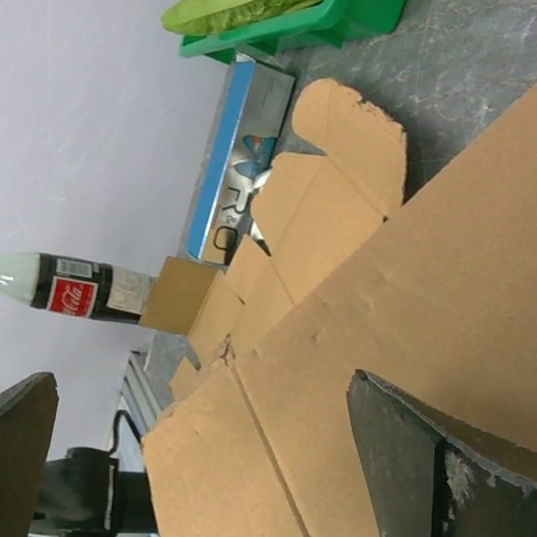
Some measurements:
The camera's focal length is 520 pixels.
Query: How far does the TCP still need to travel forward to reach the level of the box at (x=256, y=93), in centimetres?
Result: approximately 37.3cm
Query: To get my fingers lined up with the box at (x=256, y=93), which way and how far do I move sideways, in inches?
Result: 2.0in right
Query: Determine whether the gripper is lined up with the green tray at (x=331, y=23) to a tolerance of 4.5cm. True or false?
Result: false
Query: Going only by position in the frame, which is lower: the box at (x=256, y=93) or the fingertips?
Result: the fingertips
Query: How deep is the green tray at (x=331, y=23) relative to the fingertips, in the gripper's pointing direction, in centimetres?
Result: approximately 29.1cm
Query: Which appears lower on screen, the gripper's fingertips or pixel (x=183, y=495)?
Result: pixel (x=183, y=495)
